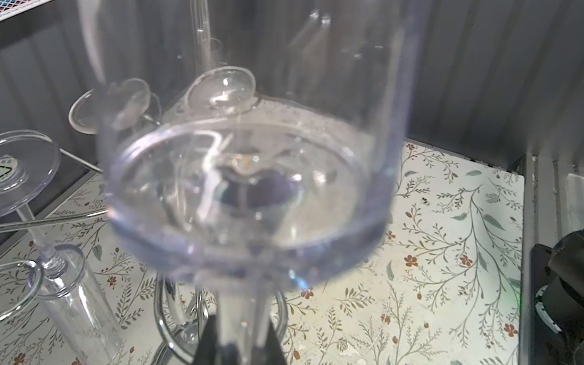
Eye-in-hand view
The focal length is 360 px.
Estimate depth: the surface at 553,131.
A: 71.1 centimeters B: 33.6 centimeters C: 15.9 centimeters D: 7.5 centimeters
A
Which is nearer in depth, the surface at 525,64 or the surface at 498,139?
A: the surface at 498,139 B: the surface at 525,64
B
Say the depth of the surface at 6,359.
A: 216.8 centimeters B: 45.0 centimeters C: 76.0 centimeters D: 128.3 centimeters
B
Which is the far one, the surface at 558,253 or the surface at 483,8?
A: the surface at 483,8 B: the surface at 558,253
A
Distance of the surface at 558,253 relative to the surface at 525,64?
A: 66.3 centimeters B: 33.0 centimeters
B
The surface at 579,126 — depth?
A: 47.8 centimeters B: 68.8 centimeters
B
